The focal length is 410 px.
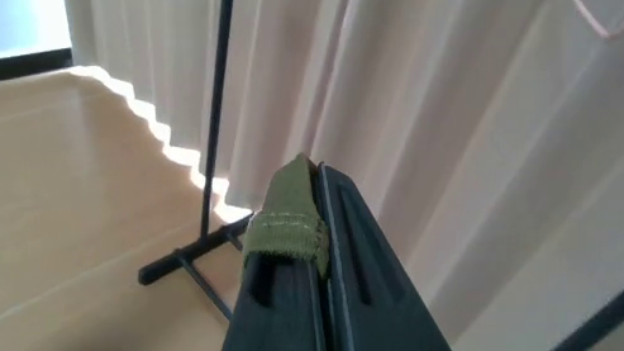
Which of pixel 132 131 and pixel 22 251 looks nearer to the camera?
pixel 22 251

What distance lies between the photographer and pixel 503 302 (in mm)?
784

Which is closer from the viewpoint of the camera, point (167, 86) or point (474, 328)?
point (474, 328)

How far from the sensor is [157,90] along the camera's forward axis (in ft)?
4.118

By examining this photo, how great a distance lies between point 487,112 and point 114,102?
1.395 metres

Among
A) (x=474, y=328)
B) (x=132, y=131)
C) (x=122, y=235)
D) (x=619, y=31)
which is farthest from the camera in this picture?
(x=132, y=131)

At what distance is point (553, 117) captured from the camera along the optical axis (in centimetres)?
60.7

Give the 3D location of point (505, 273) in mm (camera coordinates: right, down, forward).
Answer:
(348, 177, 755)

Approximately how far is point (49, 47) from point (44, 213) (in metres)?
0.891

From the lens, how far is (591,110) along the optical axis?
57.8 cm

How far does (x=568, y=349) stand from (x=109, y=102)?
5.253ft

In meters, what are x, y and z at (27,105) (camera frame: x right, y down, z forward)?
(-1.068, -0.263, 1.462)

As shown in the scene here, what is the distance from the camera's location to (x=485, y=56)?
615 mm

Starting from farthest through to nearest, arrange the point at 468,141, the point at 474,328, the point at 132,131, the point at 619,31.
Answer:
the point at 132,131 → the point at 474,328 → the point at 468,141 → the point at 619,31

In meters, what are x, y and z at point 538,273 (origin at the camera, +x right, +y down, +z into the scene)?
(0.384, 0.166, 0.714)

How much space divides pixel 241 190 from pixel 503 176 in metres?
0.704

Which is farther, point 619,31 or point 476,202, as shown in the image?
point 476,202

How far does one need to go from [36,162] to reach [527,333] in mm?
1419

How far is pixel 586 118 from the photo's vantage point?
586 millimetres

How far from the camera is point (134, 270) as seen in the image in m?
1.032

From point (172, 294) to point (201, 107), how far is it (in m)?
0.539

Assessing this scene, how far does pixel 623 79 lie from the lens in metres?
0.545

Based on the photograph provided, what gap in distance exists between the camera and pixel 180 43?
1.056m
